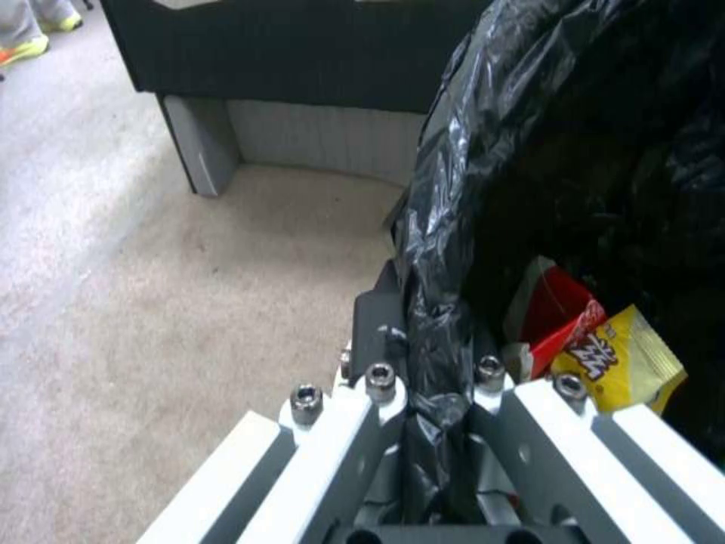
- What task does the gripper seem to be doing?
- Handling a trash bag, perhaps taking it out.
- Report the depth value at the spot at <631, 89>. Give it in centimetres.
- 15.3 centimetres
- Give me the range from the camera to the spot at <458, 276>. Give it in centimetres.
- 10.2 centimetres
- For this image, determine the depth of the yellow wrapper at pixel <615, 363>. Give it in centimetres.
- 20.3 centimetres
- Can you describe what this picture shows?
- A gripper holds the edge of a black plastic bag with a red packet and a yellow one inside, above a pale floor with someone's shoes visible in the corner.
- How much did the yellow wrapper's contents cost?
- Can't tell from the photo.
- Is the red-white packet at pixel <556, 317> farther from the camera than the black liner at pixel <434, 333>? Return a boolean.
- True
